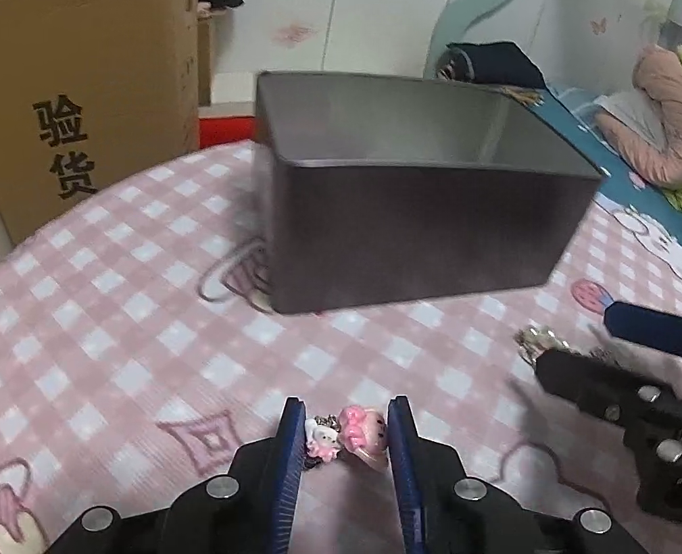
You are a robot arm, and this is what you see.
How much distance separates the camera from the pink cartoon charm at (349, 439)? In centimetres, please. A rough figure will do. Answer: 12
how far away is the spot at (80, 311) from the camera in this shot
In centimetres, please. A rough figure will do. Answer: 15
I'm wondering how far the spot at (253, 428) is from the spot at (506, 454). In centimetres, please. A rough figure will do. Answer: 9
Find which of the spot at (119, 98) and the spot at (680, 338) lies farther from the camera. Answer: spot at (119, 98)
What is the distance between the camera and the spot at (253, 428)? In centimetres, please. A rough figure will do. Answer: 13
